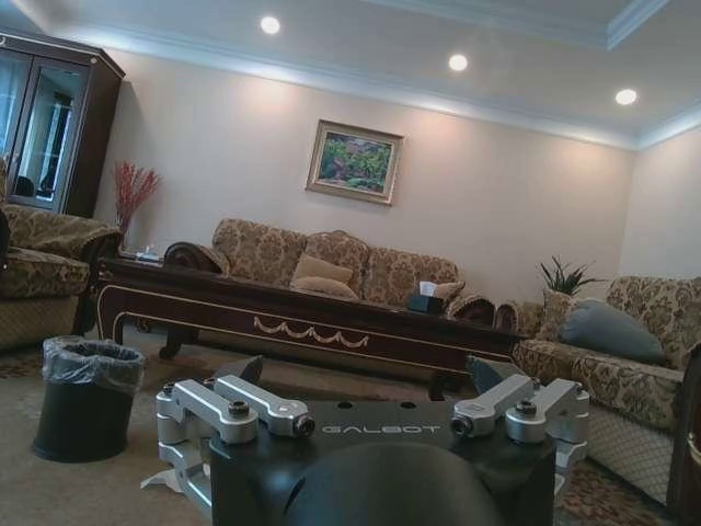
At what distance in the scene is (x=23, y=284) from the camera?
1751 mm

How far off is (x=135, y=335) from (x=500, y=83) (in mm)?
3514

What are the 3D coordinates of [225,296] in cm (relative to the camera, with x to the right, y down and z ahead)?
(-46.5, 11.5, 166.6)

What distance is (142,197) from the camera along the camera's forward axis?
3.701 meters

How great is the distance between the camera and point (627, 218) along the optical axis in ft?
13.027

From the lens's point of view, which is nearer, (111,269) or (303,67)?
(111,269)

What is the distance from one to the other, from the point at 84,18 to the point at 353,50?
8.004 feet

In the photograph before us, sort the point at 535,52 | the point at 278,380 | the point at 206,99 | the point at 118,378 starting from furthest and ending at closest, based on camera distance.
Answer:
the point at 206,99
the point at 535,52
the point at 278,380
the point at 118,378

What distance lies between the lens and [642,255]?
3.704 metres

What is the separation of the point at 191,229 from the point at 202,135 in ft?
2.817

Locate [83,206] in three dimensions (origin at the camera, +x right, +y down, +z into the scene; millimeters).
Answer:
(-2201, -508, 3590)

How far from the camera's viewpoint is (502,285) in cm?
388.8

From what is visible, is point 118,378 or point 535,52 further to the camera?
point 535,52

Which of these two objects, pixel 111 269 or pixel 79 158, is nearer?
pixel 111 269

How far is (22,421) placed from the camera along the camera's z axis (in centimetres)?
127.2

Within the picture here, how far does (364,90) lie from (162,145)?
1.887 meters

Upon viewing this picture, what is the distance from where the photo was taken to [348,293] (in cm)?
288.5

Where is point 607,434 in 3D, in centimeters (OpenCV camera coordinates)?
(105.4, 67.4, 170.5)

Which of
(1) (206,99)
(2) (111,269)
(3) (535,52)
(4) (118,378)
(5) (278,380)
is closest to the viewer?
(4) (118,378)

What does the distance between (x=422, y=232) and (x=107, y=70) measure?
9.935 feet

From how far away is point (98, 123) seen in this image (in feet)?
11.736

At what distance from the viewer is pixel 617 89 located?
11.276ft

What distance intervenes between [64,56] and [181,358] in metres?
2.737
